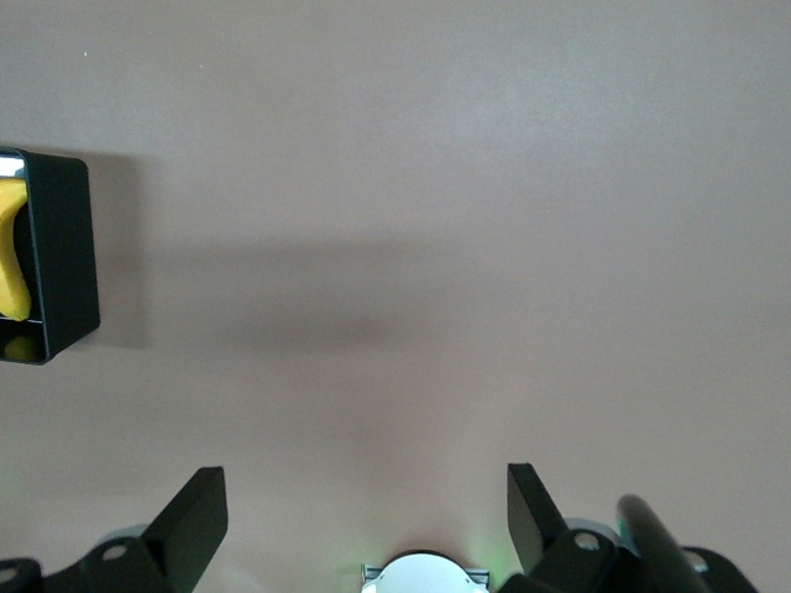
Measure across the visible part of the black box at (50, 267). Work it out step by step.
True size ≈ 23.0 cm
Endpoints: (50, 156), (50, 358)
Apparent size = 358 - 156 = 202 px
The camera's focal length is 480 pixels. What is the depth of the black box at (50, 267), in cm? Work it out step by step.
Depth = focal length * true size / apparent size = 480 * 23.0 / 202 = 54.7 cm
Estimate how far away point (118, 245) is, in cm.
61.8
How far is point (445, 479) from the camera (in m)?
0.667
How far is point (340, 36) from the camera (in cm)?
52.9
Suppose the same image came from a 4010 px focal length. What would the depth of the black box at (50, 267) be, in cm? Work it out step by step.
Depth = focal length * true size / apparent size = 4010 * 23.0 / 202 = 456.6 cm
